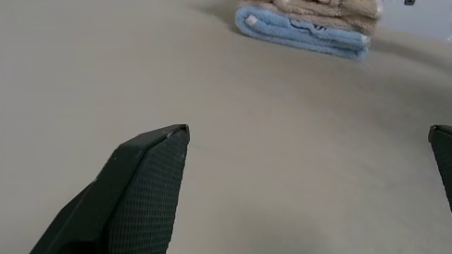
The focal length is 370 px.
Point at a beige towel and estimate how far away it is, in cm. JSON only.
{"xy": [319, 4], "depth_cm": 38.3}
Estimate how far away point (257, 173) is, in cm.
18.4
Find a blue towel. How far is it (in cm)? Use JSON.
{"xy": [298, 35], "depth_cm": 39.1}
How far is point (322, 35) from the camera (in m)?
0.388
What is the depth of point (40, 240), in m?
0.059
